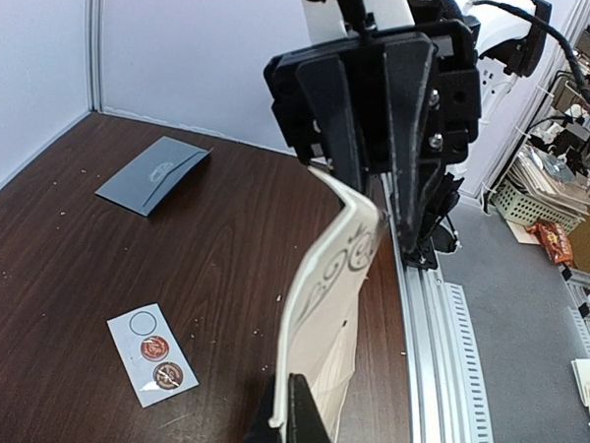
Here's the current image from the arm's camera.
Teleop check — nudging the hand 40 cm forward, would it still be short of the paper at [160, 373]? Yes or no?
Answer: no
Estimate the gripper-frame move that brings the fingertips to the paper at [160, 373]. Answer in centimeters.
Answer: Shift 14 cm left, 20 cm down and 15 cm forward.
